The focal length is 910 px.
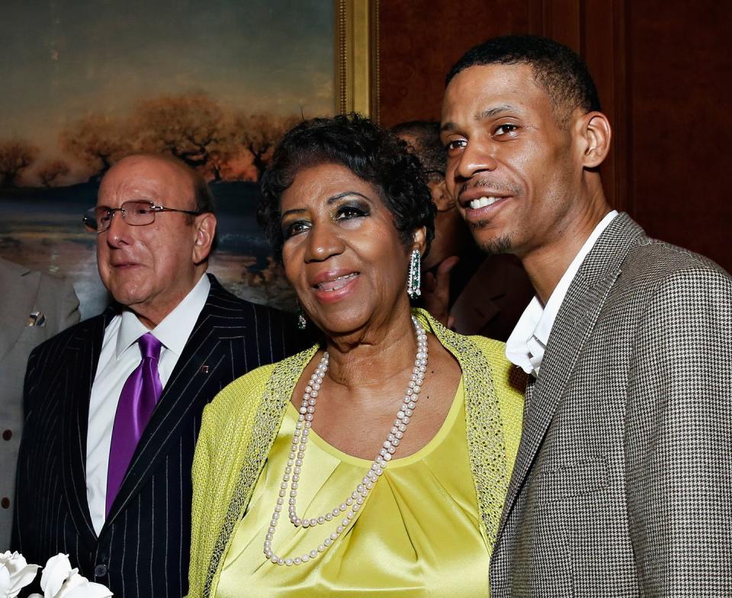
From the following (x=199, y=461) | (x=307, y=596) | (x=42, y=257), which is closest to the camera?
(x=307, y=596)

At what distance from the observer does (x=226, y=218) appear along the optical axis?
13.6 ft

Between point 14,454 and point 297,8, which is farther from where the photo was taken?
point 297,8

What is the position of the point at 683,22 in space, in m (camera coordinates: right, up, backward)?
(1.56, 1.36, -4.49)

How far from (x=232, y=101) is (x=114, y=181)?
125 cm

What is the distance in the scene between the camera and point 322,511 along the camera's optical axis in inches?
87.7

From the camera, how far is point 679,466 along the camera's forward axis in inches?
55.0

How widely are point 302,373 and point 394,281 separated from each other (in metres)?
0.38

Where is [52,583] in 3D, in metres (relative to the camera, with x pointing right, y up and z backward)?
(-0.48, -0.43, -1.39)

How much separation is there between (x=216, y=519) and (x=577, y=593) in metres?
1.04

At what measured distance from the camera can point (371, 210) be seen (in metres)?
2.34

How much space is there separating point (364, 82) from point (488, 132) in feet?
7.89

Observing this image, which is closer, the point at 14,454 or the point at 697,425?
the point at 697,425

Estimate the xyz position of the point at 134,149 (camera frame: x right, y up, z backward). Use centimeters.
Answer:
(-105, 68, -414)

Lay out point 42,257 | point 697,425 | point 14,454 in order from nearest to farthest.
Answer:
point 697,425 → point 14,454 → point 42,257

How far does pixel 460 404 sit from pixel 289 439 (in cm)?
45

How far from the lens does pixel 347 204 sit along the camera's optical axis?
7.61ft

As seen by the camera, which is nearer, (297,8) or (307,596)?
(307,596)

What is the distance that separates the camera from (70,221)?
405cm

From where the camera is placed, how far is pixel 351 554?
213 centimetres

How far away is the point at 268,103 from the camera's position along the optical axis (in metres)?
4.23

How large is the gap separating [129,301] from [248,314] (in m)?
0.40

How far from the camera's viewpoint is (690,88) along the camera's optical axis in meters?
4.48
